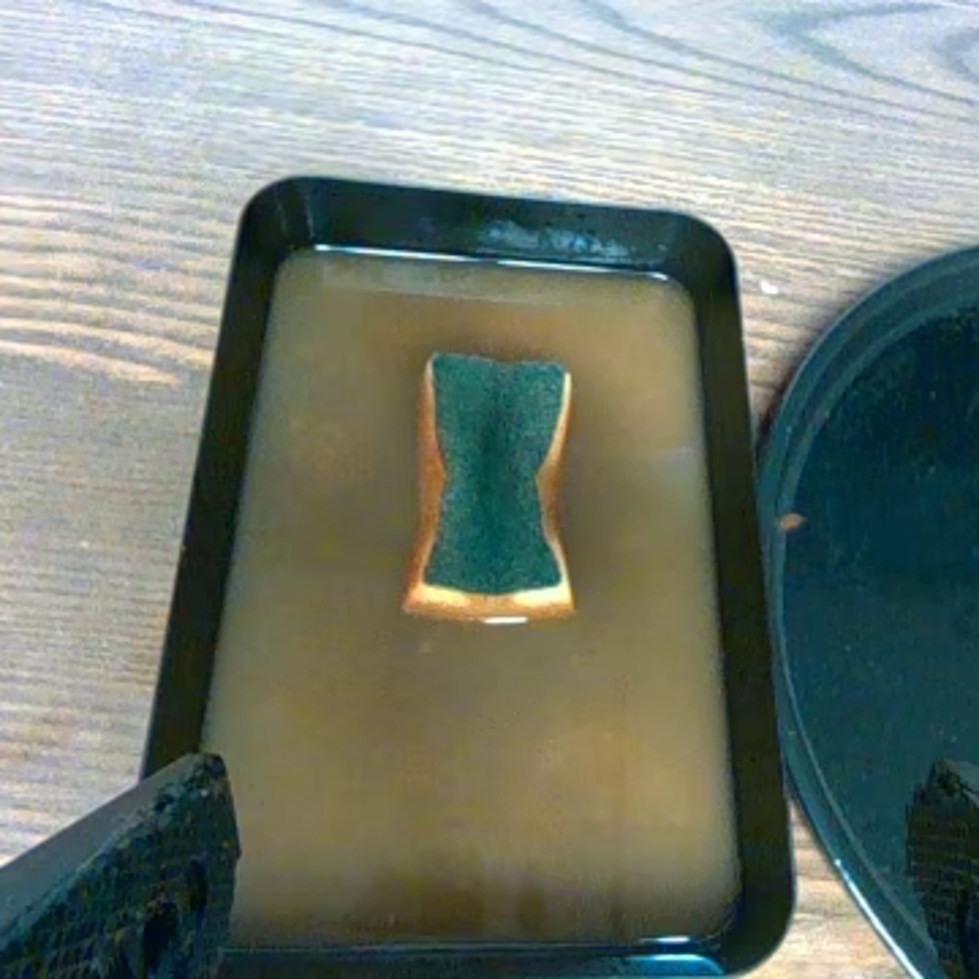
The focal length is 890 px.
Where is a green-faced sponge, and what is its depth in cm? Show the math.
Location: (493, 409)
Endpoints: (488, 360), (488, 618)
Size in pixels = 618 - 360 = 258 px
True size ≈ 9.3 cm
Distance = focal length · true size / size in pixels = 890 · 9.3 / 258 = 32.1 cm
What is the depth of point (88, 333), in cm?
33.3
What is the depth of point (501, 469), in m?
0.303
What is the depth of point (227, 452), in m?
0.298
